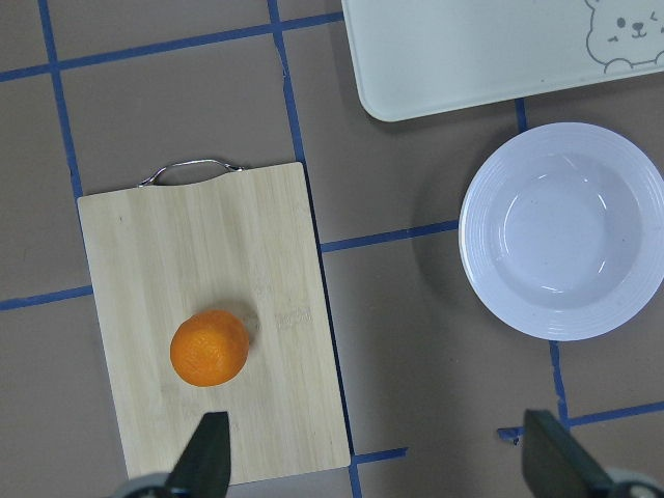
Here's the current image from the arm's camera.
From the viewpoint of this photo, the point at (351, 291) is 52.4 centimeters away.
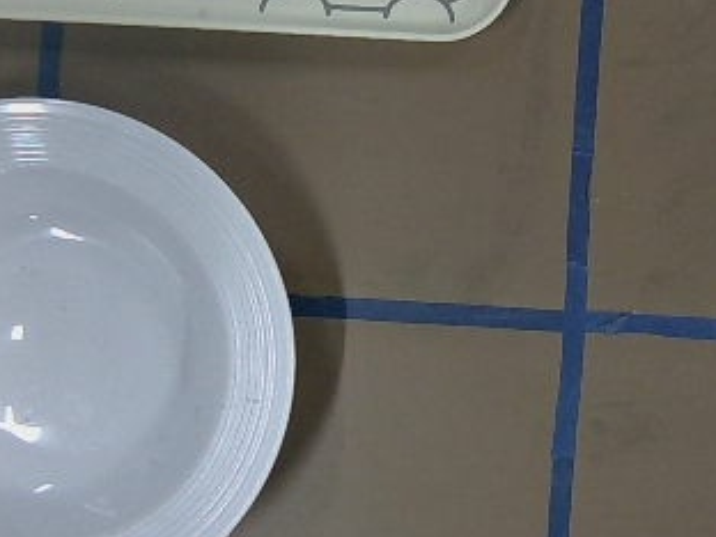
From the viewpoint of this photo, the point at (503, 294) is 48.2 centimeters away.
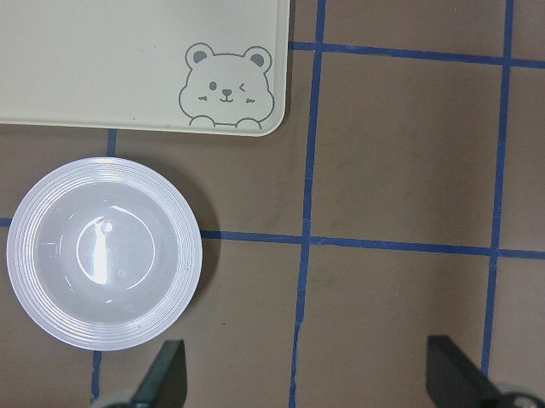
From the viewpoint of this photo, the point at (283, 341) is 48.7 centimeters away.
